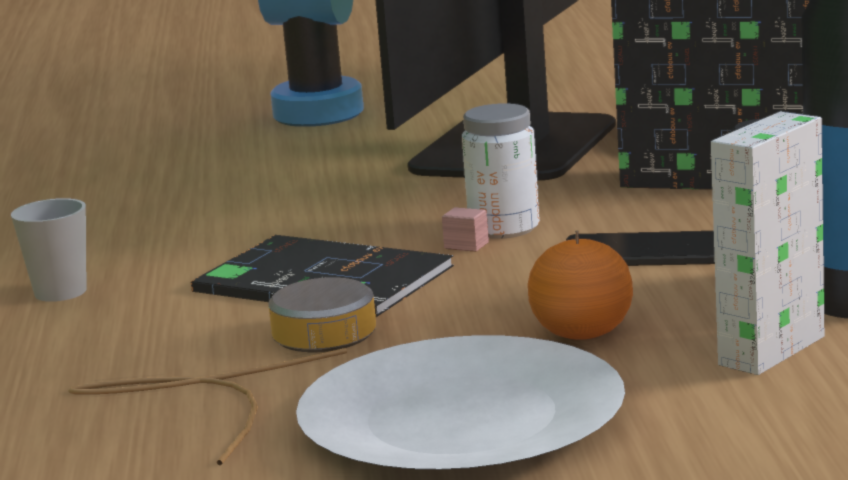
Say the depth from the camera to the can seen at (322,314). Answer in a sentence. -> From the look of it, the can seen at (322,314) is 1.51 m from the camera.
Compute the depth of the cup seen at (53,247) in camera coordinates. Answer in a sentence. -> The range from the camera to the cup seen at (53,247) is 1.67 m.
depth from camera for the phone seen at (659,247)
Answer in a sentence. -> The camera's distance to the phone seen at (659,247) comes out to 1.67 m.
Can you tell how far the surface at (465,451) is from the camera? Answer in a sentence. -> Measured from the camera, the surface at (465,451) is 1.32 m away.
